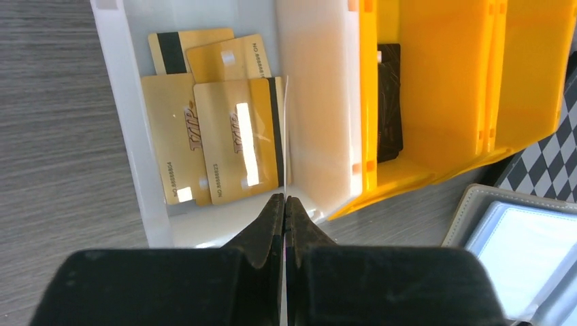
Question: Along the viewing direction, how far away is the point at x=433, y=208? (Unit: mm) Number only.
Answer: 346

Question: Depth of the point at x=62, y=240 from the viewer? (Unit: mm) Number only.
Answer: 180

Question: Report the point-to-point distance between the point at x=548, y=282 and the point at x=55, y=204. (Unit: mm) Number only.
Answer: 327

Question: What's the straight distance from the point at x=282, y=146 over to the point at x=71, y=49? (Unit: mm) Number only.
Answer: 143

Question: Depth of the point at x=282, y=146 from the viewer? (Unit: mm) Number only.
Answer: 230

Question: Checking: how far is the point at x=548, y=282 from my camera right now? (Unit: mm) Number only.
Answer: 202

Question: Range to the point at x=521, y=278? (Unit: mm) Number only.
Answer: 201

